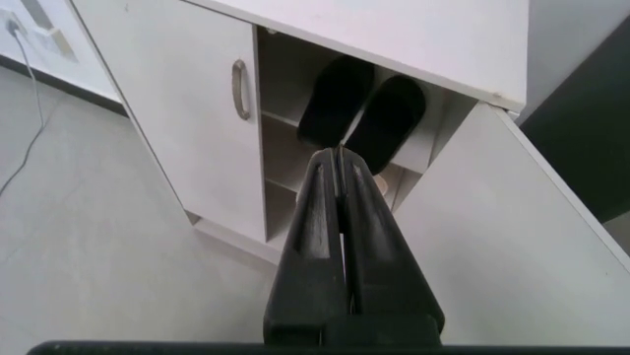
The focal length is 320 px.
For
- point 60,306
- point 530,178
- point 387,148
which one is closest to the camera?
point 530,178

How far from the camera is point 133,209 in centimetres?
114.5

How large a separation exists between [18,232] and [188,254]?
600 millimetres

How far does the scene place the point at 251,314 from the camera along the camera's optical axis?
102.6cm

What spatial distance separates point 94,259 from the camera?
1.077 metres

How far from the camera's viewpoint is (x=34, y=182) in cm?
118.4

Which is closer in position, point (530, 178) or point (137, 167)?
point (530, 178)

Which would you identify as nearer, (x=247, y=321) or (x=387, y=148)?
(x=387, y=148)

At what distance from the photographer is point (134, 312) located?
1020 mm

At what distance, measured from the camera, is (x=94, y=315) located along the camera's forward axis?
101.0cm

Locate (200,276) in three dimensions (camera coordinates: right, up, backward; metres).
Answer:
(-0.366, -0.330, -1.066)

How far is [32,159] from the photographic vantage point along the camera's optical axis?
1.227m

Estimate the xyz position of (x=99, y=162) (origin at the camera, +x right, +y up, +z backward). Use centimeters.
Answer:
(-80.3, 5.6, -122.2)

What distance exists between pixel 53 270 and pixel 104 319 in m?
0.250

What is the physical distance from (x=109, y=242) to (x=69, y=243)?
0.137 metres

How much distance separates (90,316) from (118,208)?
0.353 metres

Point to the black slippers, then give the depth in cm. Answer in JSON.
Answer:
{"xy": [390, 114], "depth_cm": 56.0}

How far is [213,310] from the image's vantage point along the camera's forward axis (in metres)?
1.027
